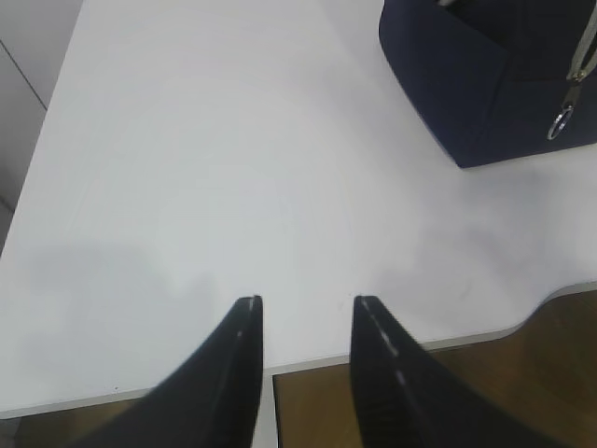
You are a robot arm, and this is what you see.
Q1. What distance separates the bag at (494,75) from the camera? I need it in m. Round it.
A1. ~0.34 meters.

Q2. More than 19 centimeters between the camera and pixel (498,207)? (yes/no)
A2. Yes.

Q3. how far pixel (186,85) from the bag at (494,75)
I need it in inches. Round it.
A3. ~14 inches.

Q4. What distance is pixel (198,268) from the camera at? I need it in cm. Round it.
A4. ~39 centimeters.

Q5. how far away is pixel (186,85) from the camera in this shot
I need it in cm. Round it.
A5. ~54 centimeters.

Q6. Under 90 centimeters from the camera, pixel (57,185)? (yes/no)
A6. Yes.

